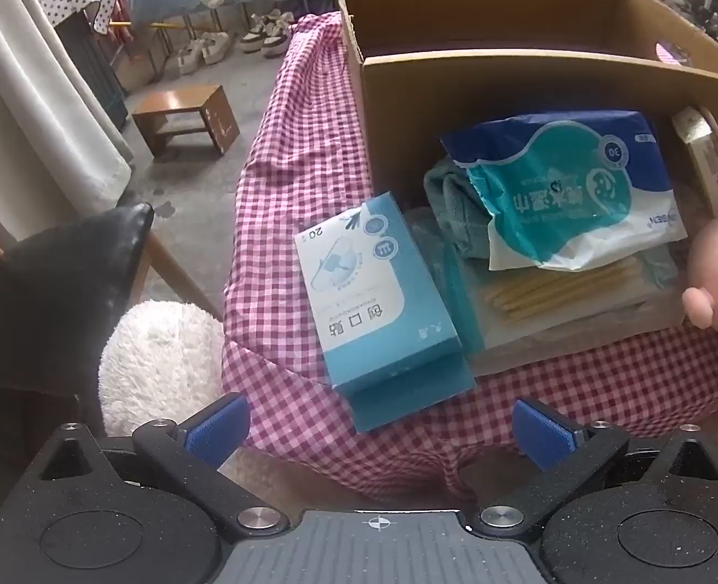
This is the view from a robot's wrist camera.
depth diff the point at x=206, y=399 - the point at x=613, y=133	7.7 centimeters
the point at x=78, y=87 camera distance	81.2 centimeters
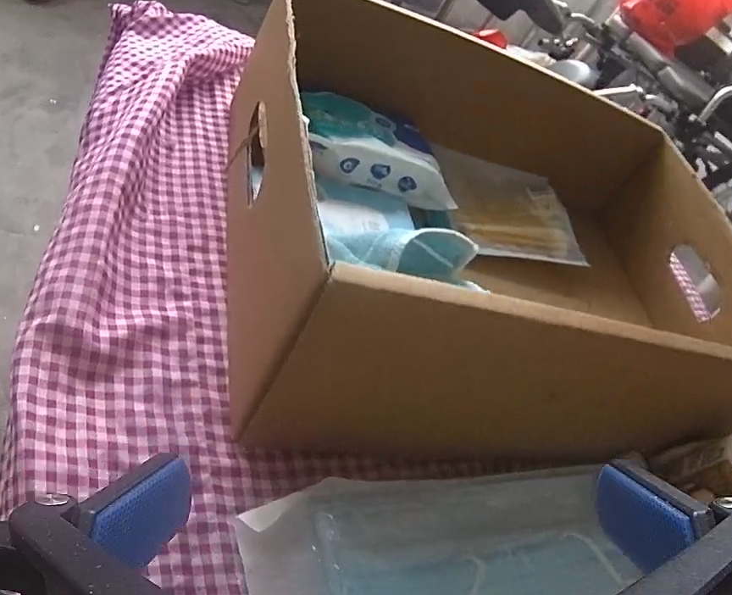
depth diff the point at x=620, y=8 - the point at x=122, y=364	106.7 centimeters
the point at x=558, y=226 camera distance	46.8 centimeters
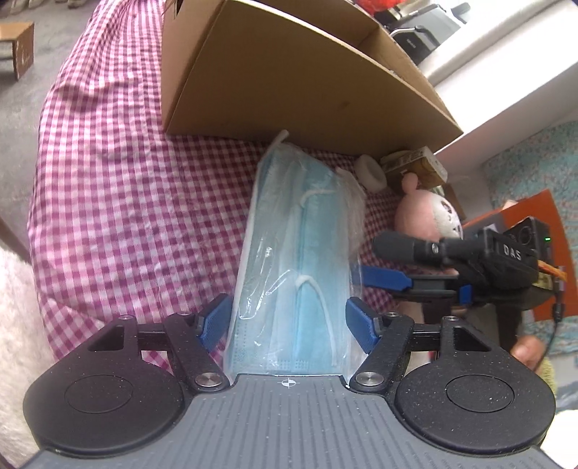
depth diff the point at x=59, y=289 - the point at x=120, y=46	-7.1 centimeters
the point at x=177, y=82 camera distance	13.7 centimeters
